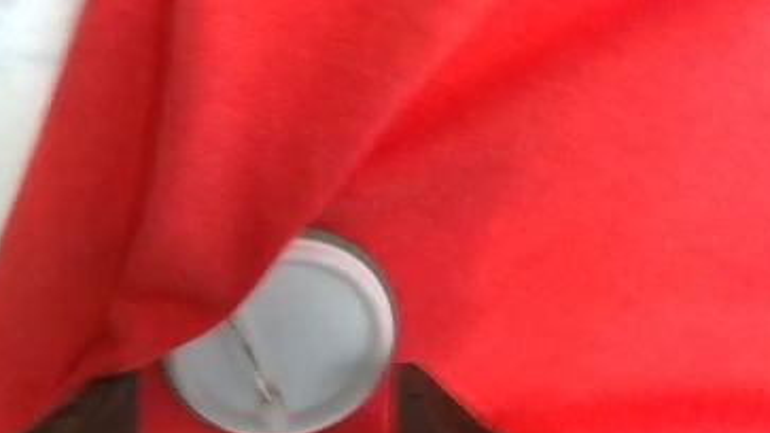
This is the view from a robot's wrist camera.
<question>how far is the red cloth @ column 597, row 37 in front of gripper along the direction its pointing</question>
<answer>3.2 cm</answer>
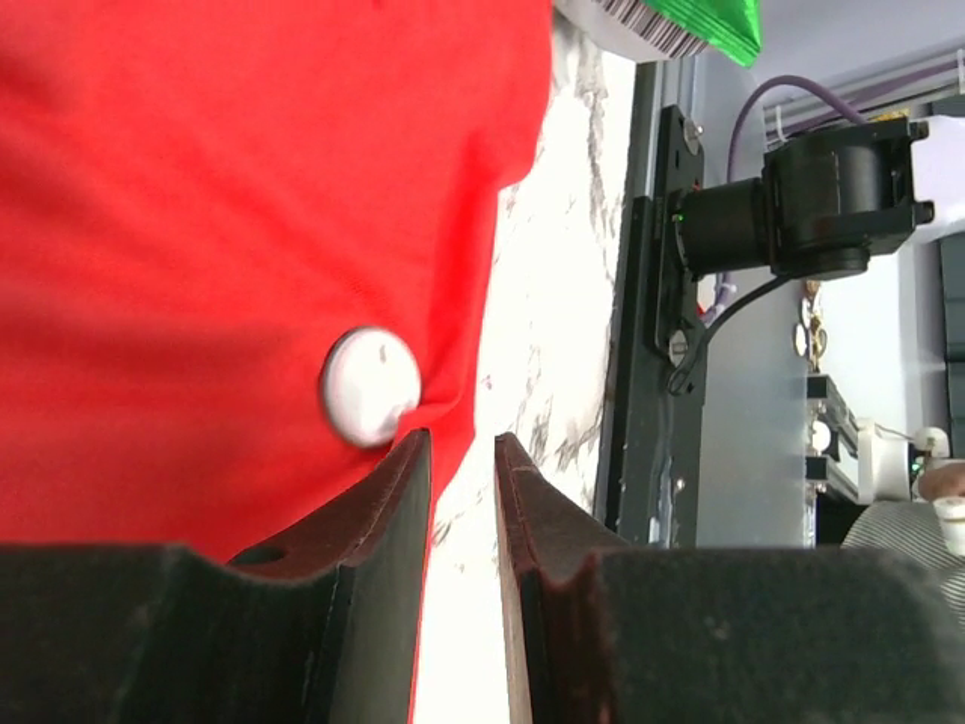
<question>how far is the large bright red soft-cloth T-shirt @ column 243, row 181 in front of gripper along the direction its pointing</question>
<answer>7.3 cm</answer>
